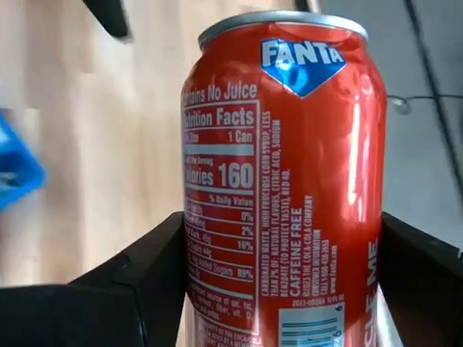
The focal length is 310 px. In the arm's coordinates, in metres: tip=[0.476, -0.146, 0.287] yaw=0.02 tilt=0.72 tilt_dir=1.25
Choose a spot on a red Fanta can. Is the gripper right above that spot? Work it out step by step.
Red Fanta can: pixel (284, 93)
Where the gripper would land: (289, 226)
Offset right in the image ≈ -0.017 m
Offset up in the image ≈ 0.025 m
Image right, in the arm's axes = (cos(yaw), sin(yaw)) = (cos(0.02), sin(0.02)) = (1.000, 0.020)
Image up, in the arm's axes = (-sin(yaw), cos(yaw)) = (-0.020, 1.000)
Move = offset right × image right + offset up × image up = -0.017 × (1.000, 0.020) + 0.025 × (-0.020, 1.000) = (-0.018, 0.025) m
Target = tip + move = (0.476, -0.146) + (-0.018, 0.025) = (0.458, -0.121) m
Distance to move = √((-0.018)² + 0.025²) = 0.031 m
Lined up (within 0.02 m)? 0.031 ≥ 0.02, so no
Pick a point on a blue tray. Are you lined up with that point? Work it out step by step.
Blue tray: pixel (15, 160)
Where the gripper would land: (289, 226)
Offset right in the image ≈ -0.197 m
Offset up in the image ≈ 0.094 m
Image right, in the arm's axes = (cos(yaw), sin(yaw)) = (cos(0.02), sin(0.02)) = (1.000, 0.020)
Image up, in the arm's axes = (-sin(yaw), cos(yaw)) = (-0.020, 1.000)
Move = offset right × image right + offset up × image up = -0.197 × (1.000, 0.020) + 0.094 × (-0.020, 1.000) = (-0.199, 0.090) m
Target = tip + move = (0.476, -0.146) + (-0.199, 0.090) = (0.277, -0.056) m
Distance to move = √((-0.199)² + 0.090²) = 0.218 m
Lined up (within 0.02 m)? 0.218 ≥ 0.02, so no
